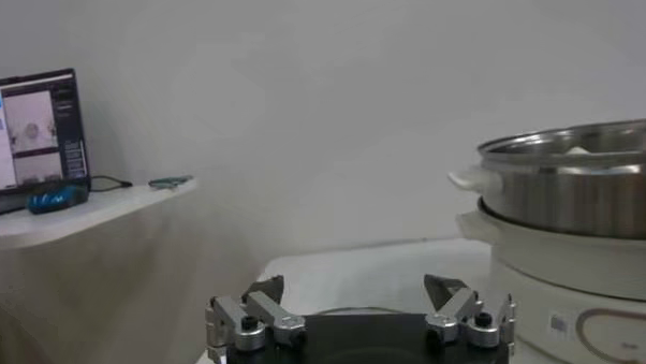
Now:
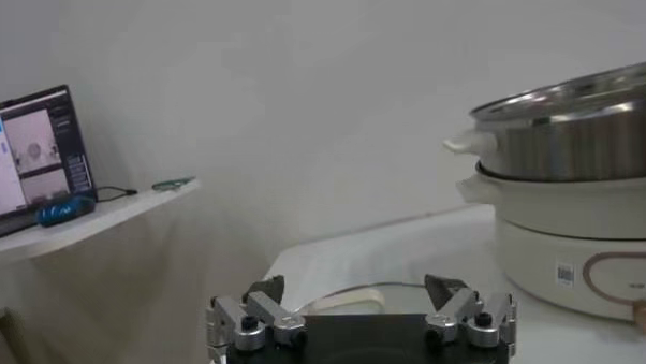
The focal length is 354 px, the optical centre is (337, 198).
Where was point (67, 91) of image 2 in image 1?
[72, 75]
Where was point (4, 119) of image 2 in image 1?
[5, 96]
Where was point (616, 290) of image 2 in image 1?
[607, 347]
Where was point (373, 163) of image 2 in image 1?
[373, 183]
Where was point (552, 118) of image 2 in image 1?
[559, 169]
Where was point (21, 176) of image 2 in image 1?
[15, 155]
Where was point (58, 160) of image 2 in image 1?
[55, 143]
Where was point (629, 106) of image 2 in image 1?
[636, 169]
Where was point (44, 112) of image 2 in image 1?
[47, 93]
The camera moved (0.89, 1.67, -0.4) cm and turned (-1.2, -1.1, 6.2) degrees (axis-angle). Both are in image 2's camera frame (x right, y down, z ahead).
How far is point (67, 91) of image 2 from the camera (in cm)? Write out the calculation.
In image 1: (72, 75)
Lens distortion: small
Corrected for the turn = (72, 75) rotated by (1.2, 1.1, -6.2) degrees = (69, 97)
Disparity in y = 97 - 91 = 6 px, too small to triangulate
Estimated depth: about 73.3 cm
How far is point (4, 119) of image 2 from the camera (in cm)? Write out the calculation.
In image 1: (5, 96)
Lens distortion: small
Corrected for the turn = (5, 96) rotated by (1.2, 1.1, -6.2) degrees = (7, 126)
Disparity in y = 126 - 119 = 7 px, too small to triangulate
Estimated depth: about 75.6 cm
